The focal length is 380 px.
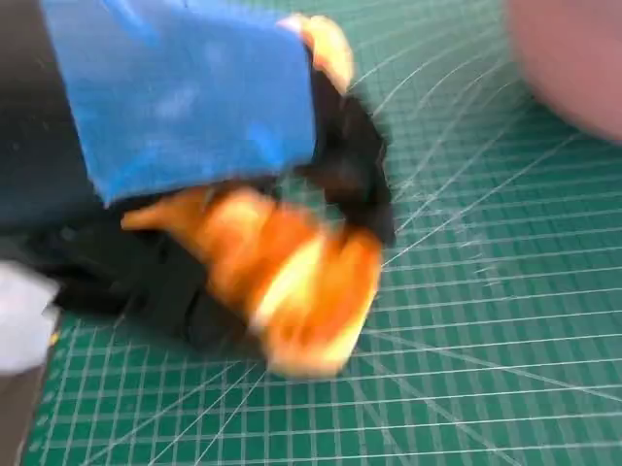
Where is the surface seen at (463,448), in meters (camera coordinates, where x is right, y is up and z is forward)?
(0.058, -0.081, 0.144)

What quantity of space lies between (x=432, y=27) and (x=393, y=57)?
4.2cm

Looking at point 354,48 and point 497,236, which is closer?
point 497,236

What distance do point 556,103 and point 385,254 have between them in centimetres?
11.6

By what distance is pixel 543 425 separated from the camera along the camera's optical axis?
143 mm

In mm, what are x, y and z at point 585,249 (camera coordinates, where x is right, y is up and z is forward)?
(128, -6, 175)

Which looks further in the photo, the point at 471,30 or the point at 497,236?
the point at 471,30

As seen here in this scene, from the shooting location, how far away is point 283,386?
163mm

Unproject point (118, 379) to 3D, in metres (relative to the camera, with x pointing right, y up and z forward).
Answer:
(-0.088, -0.066, 0.173)

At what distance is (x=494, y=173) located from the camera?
20.1 cm

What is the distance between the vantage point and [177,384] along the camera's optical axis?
6.64 inches

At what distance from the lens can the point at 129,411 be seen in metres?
0.166

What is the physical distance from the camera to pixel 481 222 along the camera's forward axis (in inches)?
7.40

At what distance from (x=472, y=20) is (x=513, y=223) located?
0.165m

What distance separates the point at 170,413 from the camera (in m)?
0.163

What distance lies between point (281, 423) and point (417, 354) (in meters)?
0.064

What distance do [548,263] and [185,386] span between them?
17.4 centimetres

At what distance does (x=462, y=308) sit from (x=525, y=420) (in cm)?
4.8

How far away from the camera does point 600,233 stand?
0.582 feet

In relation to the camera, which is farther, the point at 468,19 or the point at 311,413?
the point at 468,19

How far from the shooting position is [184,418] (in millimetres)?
161
